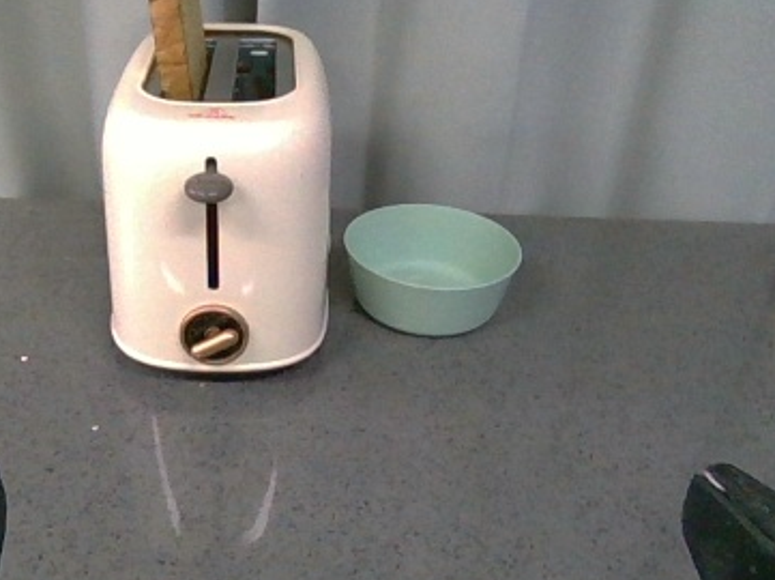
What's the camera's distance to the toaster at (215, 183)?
approximately 0.429 m
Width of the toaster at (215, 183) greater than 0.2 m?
no
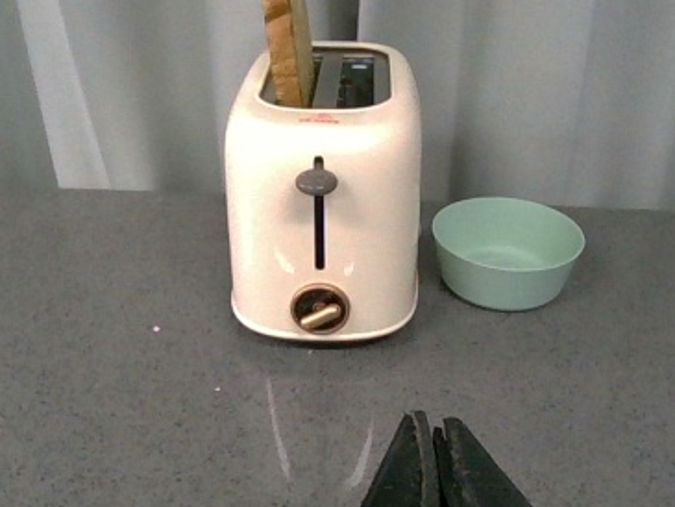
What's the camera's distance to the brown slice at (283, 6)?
approximately 0.476 m
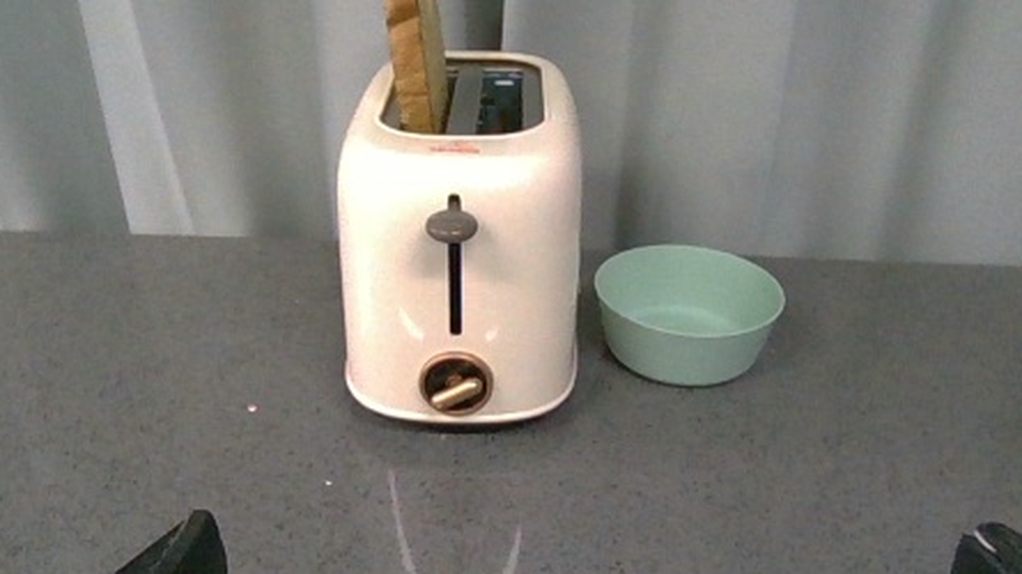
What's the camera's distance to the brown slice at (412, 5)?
approximately 0.476 m
